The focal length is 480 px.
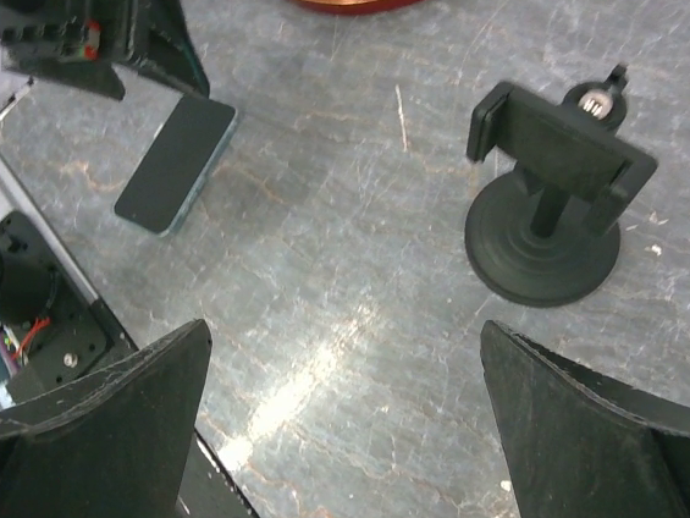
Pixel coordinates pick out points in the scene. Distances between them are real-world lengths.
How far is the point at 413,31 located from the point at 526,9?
0.10 metres

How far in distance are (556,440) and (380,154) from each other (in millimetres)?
353

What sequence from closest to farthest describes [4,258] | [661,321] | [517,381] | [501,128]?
[517,381] → [501,128] → [661,321] → [4,258]

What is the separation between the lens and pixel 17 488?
6.3 centimetres

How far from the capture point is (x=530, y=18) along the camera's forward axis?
0.43m

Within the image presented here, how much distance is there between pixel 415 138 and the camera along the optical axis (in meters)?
0.42

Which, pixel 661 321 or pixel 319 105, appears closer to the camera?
pixel 661 321

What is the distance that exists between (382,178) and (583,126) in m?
0.24

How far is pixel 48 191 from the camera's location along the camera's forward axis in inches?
19.75

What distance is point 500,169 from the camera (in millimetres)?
394

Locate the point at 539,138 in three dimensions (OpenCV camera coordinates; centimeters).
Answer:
(8.3, -5.1, 20.2)

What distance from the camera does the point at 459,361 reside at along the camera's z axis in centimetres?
35.6

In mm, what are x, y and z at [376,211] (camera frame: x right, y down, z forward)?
(27, -40, 408)

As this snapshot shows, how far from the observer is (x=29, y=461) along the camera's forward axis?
2.59 inches

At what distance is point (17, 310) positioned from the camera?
409mm

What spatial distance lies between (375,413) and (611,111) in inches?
10.02

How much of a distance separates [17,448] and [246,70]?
481mm

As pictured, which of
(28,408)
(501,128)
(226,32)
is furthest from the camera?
(226,32)

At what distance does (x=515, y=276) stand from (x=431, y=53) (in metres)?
0.23

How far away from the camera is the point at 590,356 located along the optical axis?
1.102ft

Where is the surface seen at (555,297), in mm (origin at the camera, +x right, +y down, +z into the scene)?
(151, 28, 339)

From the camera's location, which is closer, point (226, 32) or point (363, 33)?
point (363, 33)

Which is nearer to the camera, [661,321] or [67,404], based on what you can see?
[67,404]
